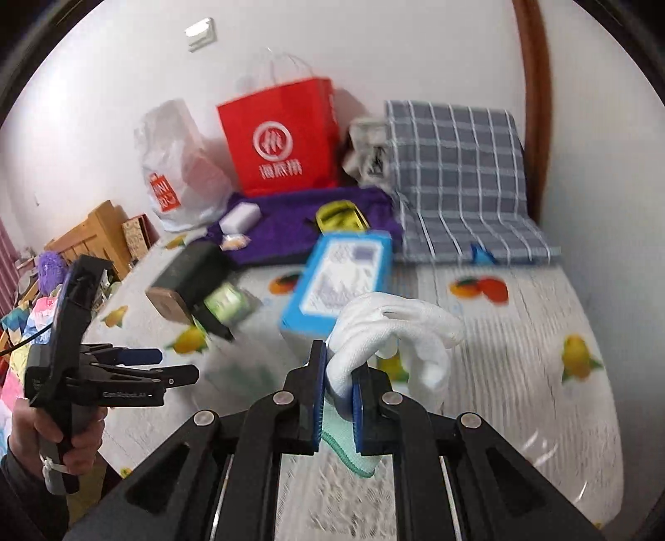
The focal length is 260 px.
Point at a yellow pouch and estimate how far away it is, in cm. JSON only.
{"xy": [341, 217], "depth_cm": 41.5}
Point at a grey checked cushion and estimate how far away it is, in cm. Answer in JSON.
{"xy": [457, 167], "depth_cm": 38.0}
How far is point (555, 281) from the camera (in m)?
0.279
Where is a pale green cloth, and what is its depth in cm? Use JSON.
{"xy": [345, 445], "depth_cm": 11.1}
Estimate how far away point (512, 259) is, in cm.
30.5
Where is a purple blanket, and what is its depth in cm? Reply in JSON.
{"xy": [287, 225], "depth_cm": 48.0}
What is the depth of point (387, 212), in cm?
42.3
